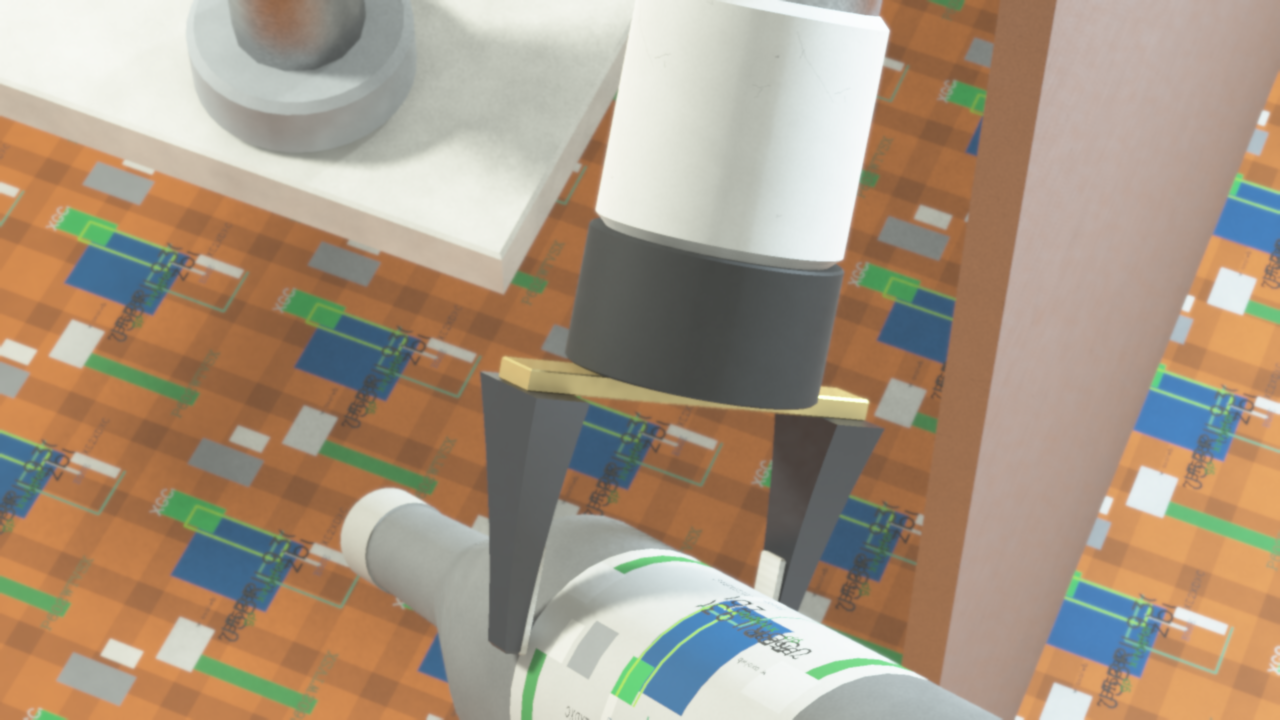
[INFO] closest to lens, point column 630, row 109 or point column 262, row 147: point column 630, row 109
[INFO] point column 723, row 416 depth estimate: 2.2 meters
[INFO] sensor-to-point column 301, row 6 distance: 1.4 meters
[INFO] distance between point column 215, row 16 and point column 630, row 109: 0.6 meters
